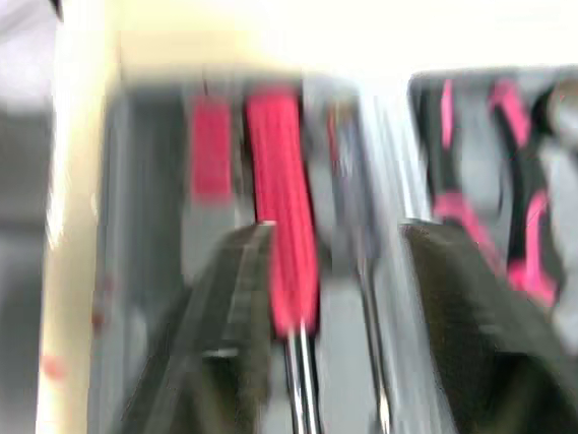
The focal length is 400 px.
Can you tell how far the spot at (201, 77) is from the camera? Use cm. 18.8 centimetres
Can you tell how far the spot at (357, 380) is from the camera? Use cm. 14.6 centimetres
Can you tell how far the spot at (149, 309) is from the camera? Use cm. 15.2 centimetres
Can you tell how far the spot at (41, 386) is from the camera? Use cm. 15.6 centimetres
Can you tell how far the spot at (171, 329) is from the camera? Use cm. 6.2 centimetres
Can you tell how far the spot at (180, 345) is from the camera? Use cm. 5.8 centimetres
